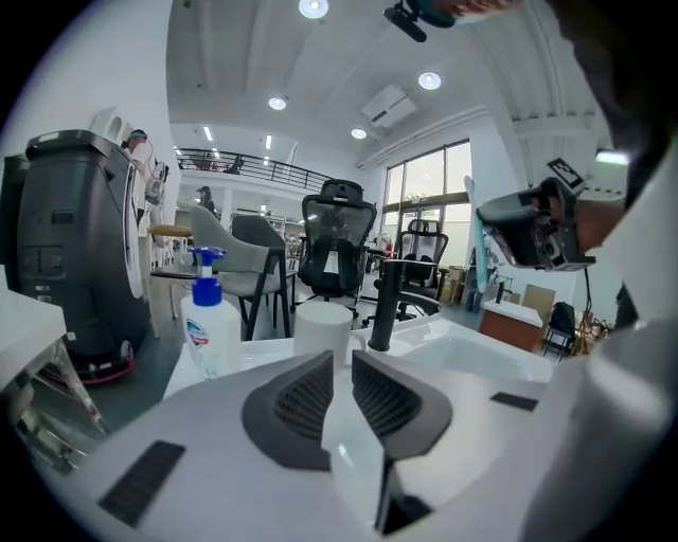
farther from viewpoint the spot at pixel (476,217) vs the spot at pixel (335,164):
spot at pixel (335,164)
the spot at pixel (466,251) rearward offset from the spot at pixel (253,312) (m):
2.5
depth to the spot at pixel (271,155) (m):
5.1
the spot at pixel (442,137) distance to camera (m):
3.5
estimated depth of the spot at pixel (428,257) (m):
1.5
